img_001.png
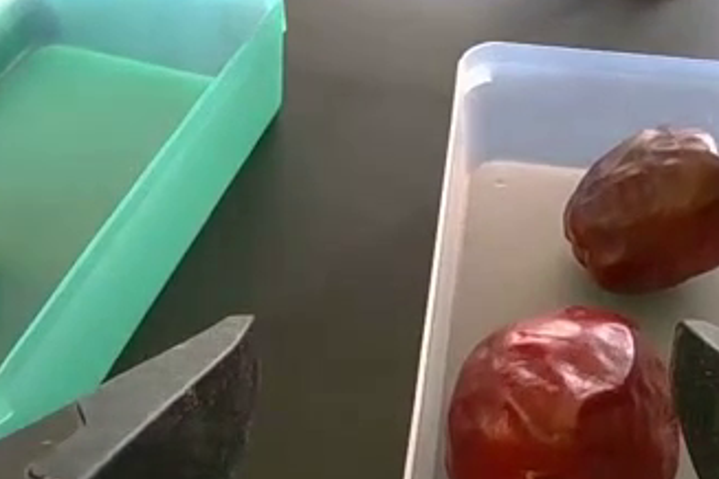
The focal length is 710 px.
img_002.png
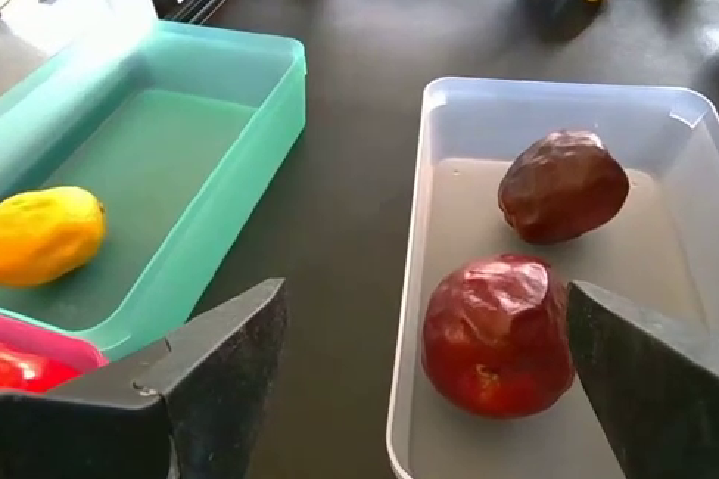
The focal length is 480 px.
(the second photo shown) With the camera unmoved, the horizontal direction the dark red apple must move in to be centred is left.
